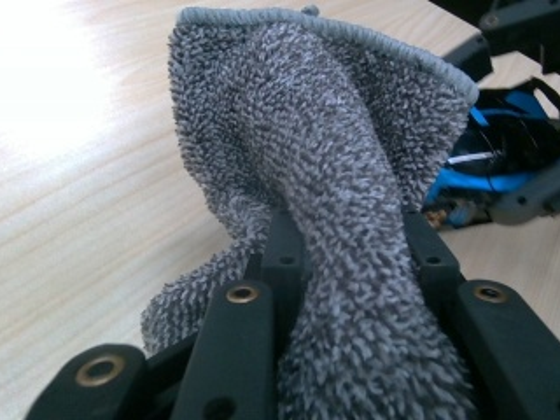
the grey terry cloth at (322,165) distance from point (501,153) = 92 mm
camera depth of the grey terry cloth at (322,165) = 85 mm
depth at point (42,340) = 141 mm
viewer distance to point (147,21) = 280 mm
camera proximity point (56,175) vs point (140,403) = point (140,403)
viewer distance to point (46,79) = 223 mm
depth at point (84,135) = 203 mm
